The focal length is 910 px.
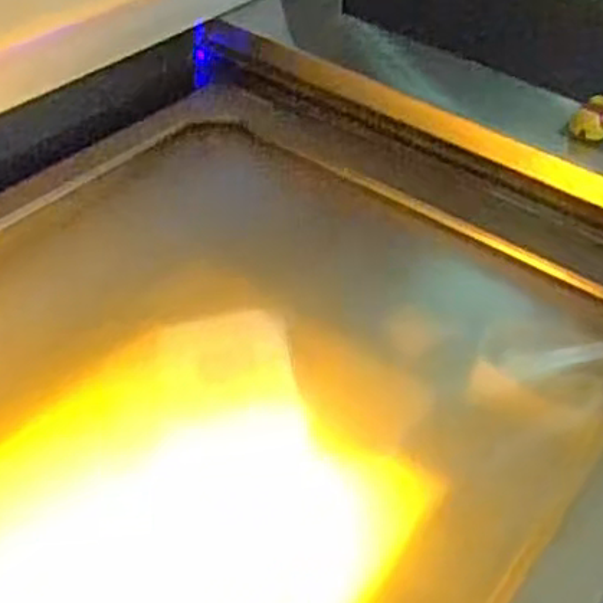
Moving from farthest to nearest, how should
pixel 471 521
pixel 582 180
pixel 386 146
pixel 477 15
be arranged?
pixel 477 15 → pixel 386 146 → pixel 582 180 → pixel 471 521

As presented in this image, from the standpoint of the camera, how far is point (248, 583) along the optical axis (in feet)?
3.35

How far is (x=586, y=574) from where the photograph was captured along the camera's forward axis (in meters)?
0.86

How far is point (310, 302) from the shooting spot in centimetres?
134.4

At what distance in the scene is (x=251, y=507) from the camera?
41.45 inches

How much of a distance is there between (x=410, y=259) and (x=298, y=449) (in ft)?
1.17

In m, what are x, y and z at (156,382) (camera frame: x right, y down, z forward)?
(-0.185, 0.102, 1.184)

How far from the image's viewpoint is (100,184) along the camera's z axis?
1296 mm

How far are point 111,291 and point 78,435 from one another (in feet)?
0.91

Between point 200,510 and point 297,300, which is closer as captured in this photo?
point 200,510

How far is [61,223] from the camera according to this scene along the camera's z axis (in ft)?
4.19

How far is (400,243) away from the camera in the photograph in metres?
1.30

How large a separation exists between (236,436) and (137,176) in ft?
1.42

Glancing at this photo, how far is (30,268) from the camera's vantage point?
4.162 ft

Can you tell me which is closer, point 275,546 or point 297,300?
point 275,546

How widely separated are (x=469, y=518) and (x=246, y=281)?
1.679 feet

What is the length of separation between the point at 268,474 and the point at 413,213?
1.417 feet

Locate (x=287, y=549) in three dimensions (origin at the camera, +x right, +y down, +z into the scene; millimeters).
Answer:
(-15, 275, 1033)

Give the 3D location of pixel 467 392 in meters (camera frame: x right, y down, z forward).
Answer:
(0.231, 0.126, 1.272)

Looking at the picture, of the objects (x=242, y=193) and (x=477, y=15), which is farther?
(x=477, y=15)

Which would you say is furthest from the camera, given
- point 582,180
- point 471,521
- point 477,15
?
point 477,15

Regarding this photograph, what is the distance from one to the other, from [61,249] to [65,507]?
397 millimetres

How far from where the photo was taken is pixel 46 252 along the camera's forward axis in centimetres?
127.6
